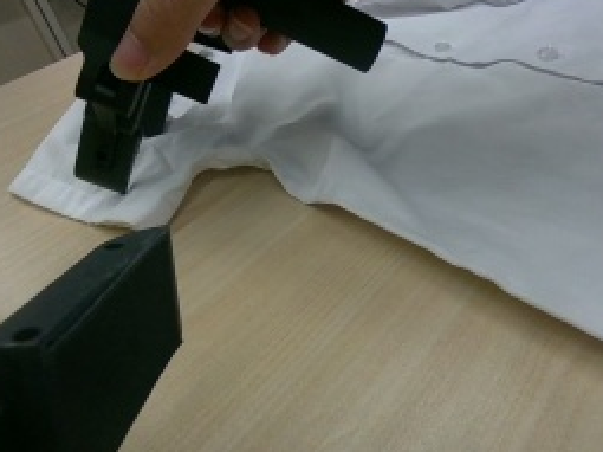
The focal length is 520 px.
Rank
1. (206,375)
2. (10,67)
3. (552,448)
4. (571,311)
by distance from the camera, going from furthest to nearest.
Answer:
(10,67)
(206,375)
(571,311)
(552,448)

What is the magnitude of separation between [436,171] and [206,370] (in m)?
0.13

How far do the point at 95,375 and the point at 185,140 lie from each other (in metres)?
0.23

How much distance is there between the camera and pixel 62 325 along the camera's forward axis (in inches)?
2.75

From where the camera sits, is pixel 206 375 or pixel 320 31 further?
pixel 320 31

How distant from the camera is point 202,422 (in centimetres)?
15.4

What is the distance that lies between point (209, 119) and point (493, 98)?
0.16m

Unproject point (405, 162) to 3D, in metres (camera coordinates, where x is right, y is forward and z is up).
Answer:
(0.049, 0.234, 0.030)

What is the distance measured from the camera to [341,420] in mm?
143

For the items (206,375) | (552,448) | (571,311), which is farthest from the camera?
(206,375)

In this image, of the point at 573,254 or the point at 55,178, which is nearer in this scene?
the point at 573,254

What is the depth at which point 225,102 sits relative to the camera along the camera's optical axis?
32.5cm

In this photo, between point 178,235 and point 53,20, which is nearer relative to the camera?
point 178,235

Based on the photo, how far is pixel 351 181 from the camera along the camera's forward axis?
0.23 m

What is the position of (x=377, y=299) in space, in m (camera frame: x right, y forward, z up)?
(0.026, 0.174, -0.025)

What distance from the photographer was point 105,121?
226mm

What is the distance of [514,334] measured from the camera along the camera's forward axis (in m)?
0.15

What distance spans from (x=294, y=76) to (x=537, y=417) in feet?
0.84

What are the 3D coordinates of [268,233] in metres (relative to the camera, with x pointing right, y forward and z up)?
(-0.013, 0.218, -0.003)

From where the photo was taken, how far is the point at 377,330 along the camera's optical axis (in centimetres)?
16.4

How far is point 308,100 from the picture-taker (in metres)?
0.30

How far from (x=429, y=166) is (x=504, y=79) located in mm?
92

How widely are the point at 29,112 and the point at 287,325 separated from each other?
1.086 feet
